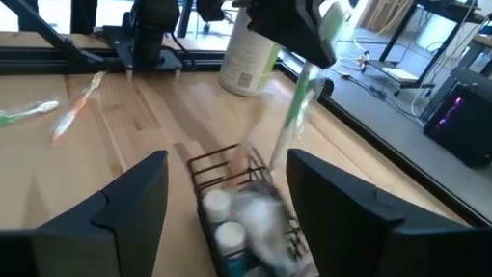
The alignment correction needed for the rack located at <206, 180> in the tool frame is 5 mm left and 197 mm down.
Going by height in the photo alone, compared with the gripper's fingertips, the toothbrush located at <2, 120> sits higher.
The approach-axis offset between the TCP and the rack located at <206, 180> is 279 mm.
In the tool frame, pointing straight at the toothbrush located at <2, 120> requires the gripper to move down.
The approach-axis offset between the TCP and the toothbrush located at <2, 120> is 301 mm.
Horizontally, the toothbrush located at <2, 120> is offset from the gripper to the left.
